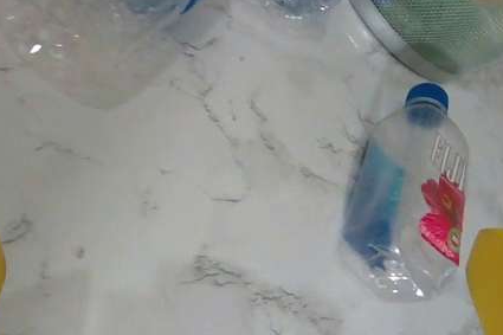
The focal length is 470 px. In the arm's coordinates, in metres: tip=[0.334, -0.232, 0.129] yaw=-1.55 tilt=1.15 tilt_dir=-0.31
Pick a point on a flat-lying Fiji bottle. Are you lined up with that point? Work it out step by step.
Flat-lying Fiji bottle: pixel (404, 212)
Going straight down, the gripper lands at: (57, 304)
Gap right in the image ≈ 0.159 m
Gap up in the image ≈ 0.055 m
Image right, in the arm's axes = (cos(yaw), sin(yaw)) = (cos(-1.55), sin(-1.55)) = (0.021, -1.000)
Image up, in the arm's axes = (-sin(yaw), cos(yaw)) = (1.000, 0.021)
Move = gap right × image right + gap up × image up = 0.159 × (0.021, -1.000) + 0.055 × (1.000, 0.021) = (0.058, -0.158) m
New position = tip + move = (0.334, -0.232) + (0.058, -0.158) = (0.392, -0.390) m
Distance to move = √(0.058² + (-0.158)²) = 0.168 m
Lined up (within 0.02 m)? 0.168 ≥ 0.02, so no
